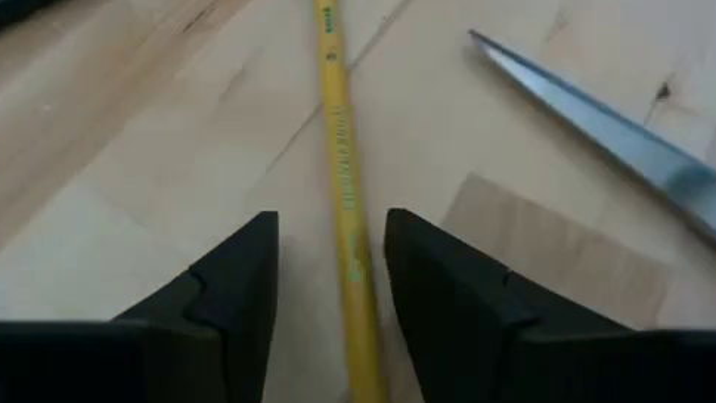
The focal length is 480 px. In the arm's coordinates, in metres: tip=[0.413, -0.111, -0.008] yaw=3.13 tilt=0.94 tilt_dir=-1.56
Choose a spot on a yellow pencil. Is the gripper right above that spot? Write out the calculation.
Yellow pencil: at (334, 146)
Spot straight below the gripper: (336, 234)
Error right in the image ≈ 0.001 m
Error up in the image ≈ 0.022 m
Image right, in the arm's axes = (cos(yaw), sin(yaw)) = (cos(3.13), sin(3.13)) = (-1.000, 0.012)
Image up, in the arm's axes = (-sin(yaw), cos(yaw)) = (-0.012, -1.000)
Move = error right × image right + error up × image up = 0.001 × (-1.000, 0.012) + 0.022 × (-0.012, -1.000) = (-0.001, -0.022) m
New position = tip + move = (0.413, -0.111) + (-0.001, -0.022) = (0.412, -0.133) m
Length of the move = √((-0.001)² + (-0.022)²) = 0.022 m
Lined up (within 0.02 m)? 0.022 ≥ 0.02, so no
